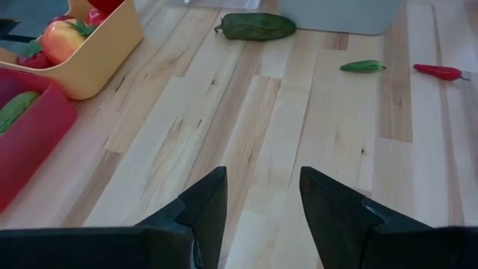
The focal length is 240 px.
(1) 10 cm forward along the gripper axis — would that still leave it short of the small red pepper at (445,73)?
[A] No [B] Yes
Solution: B
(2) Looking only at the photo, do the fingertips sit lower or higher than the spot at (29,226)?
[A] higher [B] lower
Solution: A
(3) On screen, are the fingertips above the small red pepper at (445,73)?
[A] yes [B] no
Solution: B
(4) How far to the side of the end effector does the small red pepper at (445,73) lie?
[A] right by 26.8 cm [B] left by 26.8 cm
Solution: A
